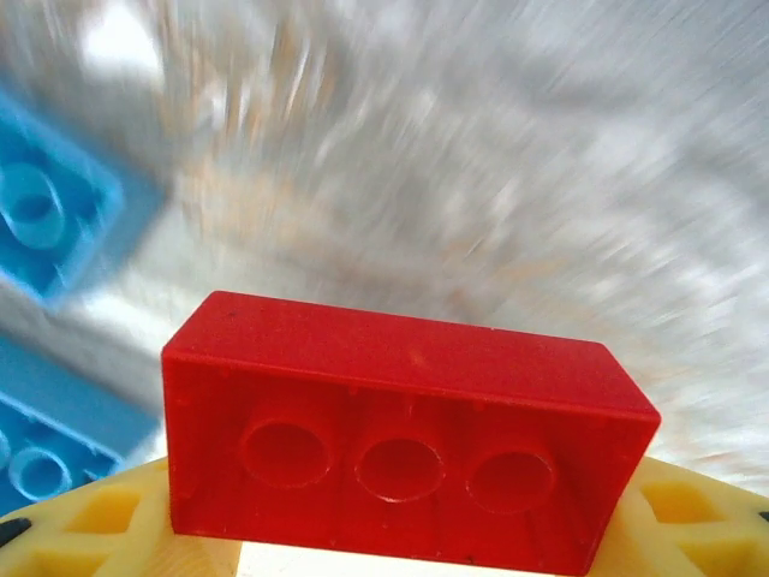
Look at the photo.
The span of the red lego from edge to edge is 3.4 cm.
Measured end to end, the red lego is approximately 6.2 cm.
